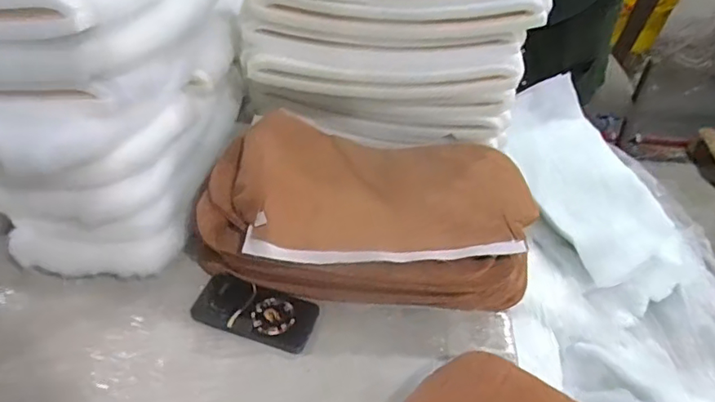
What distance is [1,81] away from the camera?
58.8 cm

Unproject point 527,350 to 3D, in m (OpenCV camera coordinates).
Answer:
(0.338, 0.296, 1.089)

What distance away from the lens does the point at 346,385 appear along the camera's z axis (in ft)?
2.322

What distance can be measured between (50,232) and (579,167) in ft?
3.761

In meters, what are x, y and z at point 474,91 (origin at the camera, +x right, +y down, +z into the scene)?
(0.203, -0.190, 0.950)

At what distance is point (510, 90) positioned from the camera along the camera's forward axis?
3.076ft

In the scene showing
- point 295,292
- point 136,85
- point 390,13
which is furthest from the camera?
point 390,13

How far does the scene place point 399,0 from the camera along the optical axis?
0.850 metres

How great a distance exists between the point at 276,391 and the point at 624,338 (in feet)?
2.800

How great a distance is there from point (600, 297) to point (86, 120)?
1145mm

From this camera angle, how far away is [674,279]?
1451 mm

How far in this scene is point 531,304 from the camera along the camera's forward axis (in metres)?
1.116

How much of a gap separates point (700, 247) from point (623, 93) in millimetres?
608

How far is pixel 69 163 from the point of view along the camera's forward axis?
2.129 ft

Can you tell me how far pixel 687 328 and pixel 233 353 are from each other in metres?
1.202

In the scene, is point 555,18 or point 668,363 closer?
point 668,363

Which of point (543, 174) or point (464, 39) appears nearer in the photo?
point (464, 39)

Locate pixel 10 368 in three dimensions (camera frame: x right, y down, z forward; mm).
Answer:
(-431, 208, 681)

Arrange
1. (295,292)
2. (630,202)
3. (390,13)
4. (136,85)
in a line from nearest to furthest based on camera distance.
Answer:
(136,85)
(295,292)
(390,13)
(630,202)

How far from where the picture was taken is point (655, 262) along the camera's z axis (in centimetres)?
141.5

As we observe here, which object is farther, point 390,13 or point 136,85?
point 390,13

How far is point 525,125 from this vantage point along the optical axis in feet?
4.663

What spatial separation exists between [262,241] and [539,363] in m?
0.664
